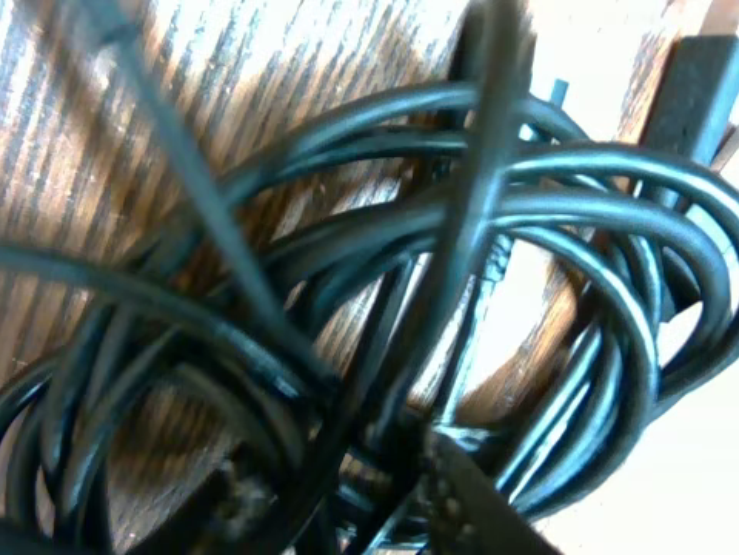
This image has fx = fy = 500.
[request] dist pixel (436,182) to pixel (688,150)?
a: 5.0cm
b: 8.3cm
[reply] a: 5.0cm
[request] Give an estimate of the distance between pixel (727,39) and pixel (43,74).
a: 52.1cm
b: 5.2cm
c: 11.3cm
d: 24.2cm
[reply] c: 11.3cm
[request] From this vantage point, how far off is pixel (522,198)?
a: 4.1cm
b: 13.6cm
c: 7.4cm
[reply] c: 7.4cm
